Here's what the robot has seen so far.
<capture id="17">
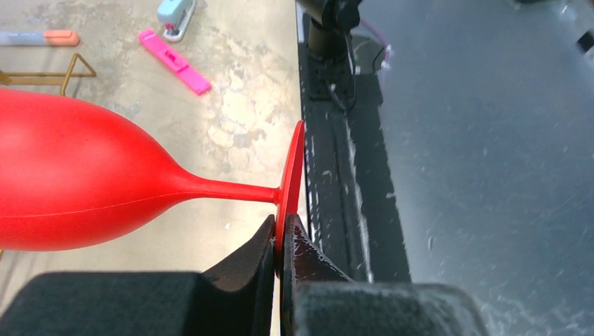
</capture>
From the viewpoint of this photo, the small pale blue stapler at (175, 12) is 47.3 cm away.
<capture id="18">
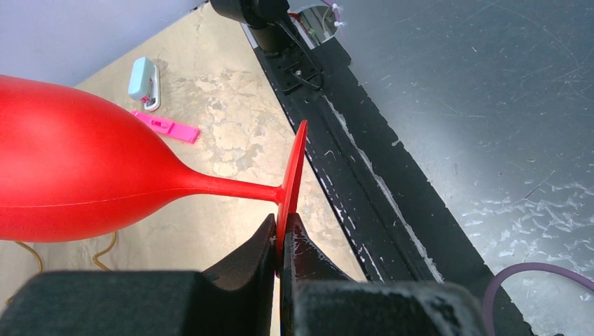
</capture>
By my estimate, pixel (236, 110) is 48.4 cm from the camera.
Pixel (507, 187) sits 31.4 cm from the camera.
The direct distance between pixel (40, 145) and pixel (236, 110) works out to 37.4 cm.
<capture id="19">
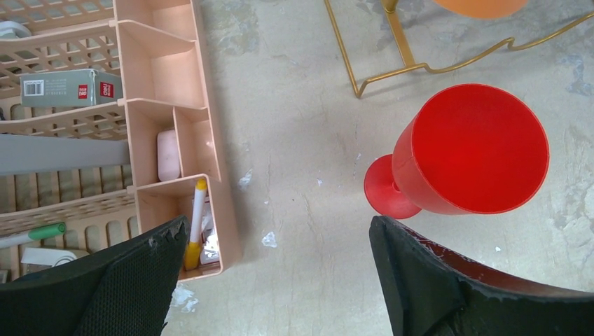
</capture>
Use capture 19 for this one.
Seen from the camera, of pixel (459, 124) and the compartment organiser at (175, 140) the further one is the compartment organiser at (175, 140).
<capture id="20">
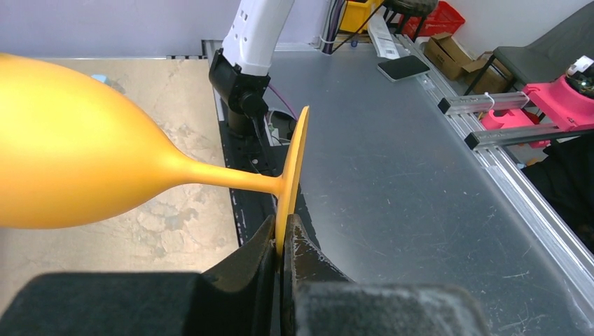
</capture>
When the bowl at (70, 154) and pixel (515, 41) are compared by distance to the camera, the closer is the bowl at (70, 154).
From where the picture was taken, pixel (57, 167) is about 11.4 cm away.
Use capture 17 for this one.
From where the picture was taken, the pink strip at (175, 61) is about 45.9 cm away.
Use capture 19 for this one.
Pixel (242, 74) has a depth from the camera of 36.5 cm.
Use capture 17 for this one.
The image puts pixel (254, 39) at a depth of 51.5 cm.
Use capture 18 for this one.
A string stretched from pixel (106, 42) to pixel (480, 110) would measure 74.0 cm.
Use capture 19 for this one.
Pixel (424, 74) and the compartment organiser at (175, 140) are 29.7 cm apart.
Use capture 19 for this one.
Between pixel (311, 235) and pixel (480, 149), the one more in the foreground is pixel (480, 149).
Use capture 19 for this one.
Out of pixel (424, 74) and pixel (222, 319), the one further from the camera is pixel (424, 74).
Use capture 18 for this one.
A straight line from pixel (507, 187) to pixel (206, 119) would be 42.8 cm long.
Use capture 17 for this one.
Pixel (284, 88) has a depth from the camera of 46.8 cm.
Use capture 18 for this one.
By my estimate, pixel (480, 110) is 35.4 cm from the camera.
